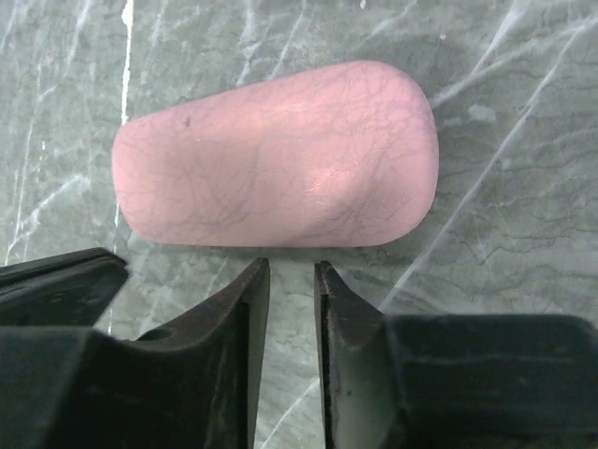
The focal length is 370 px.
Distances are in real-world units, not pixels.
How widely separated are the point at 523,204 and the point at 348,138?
62mm

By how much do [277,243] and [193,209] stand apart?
0.04m

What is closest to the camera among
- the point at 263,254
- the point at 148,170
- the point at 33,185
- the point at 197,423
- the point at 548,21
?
the point at 197,423

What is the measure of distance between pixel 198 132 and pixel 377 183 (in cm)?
7.1

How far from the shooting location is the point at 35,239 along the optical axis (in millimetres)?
304

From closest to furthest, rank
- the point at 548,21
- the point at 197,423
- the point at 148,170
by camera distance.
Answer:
the point at 197,423, the point at 548,21, the point at 148,170

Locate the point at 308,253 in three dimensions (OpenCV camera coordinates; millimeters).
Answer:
(1, 14, 165)

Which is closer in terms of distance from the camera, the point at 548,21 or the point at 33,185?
the point at 548,21

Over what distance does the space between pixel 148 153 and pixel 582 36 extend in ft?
0.52

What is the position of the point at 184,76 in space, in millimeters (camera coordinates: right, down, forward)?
(-64, -77, 193)

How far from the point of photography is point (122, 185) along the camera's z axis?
0.17 metres

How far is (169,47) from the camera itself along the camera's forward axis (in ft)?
0.65

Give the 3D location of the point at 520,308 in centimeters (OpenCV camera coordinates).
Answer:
(7.3, 2.9, 12.3)

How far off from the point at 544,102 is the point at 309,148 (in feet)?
0.24

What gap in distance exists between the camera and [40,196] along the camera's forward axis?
11.48 inches

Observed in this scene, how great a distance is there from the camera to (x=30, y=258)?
0.31 metres

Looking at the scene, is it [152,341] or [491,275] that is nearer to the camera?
[152,341]

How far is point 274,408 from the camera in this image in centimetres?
18.5

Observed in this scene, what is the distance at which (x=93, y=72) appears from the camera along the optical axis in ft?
0.78

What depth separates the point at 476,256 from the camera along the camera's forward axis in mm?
129

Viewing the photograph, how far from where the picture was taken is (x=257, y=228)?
0.14m

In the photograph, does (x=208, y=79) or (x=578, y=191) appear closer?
(x=578, y=191)

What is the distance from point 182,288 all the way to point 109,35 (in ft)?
0.53
